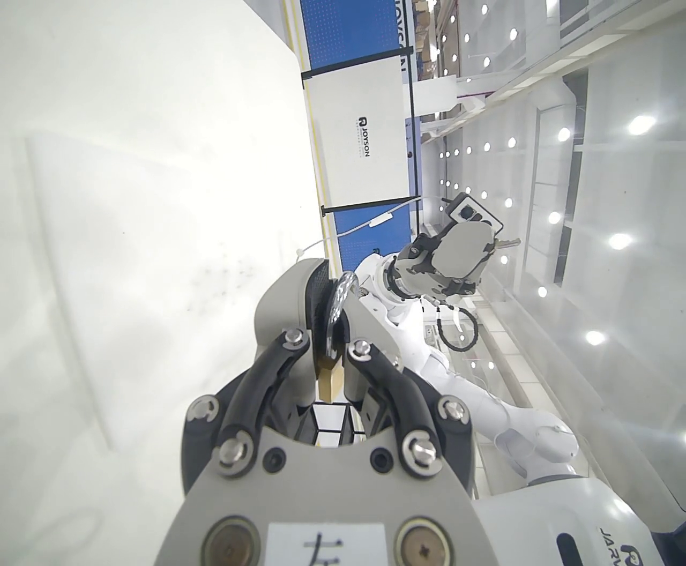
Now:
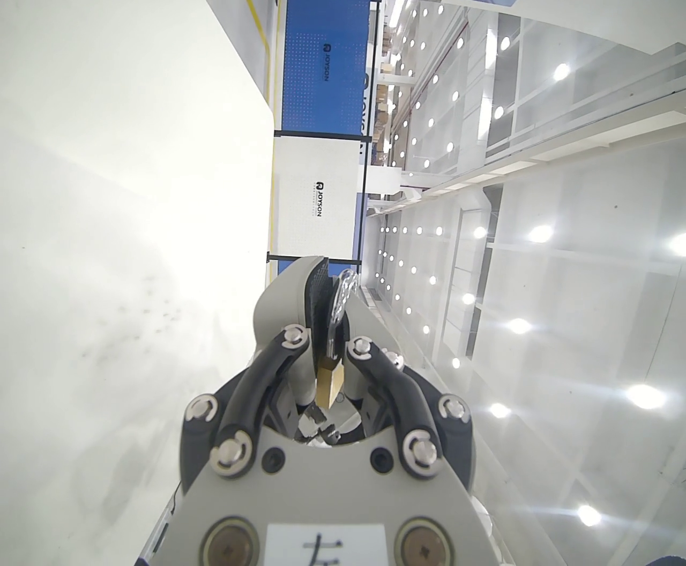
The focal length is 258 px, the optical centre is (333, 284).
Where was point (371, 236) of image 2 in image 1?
[429, 166]
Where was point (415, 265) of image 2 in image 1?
[485, 188]
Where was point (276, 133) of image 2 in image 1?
[305, 75]
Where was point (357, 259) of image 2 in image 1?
[415, 195]
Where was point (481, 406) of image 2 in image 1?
[573, 334]
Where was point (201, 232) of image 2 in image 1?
[254, 196]
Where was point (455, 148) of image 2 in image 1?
[520, 34]
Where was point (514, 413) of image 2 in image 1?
[612, 339]
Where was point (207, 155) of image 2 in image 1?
[242, 121]
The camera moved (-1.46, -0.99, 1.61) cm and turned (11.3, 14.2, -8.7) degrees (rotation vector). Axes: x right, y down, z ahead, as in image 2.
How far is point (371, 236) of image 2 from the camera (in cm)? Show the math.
Same point in image 1: (429, 166)
Lens distortion: small
Without the rotation = (429, 166) rotated by (-11.3, -14.2, 8.7) degrees = (369, 237)
Disparity in x = 369 - 371 = -2 px, too small to triangulate
Depth ~ 1038.2 cm
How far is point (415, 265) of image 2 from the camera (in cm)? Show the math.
Same point in image 1: (485, 188)
Lens distortion: small
Without the rotation = (485, 188) rotated by (-11.3, -14.2, 8.7) degrees = (411, 265)
Disparity in x = 411 - 415 = -4 px, too small to triangulate
Depth ~ 988.4 cm
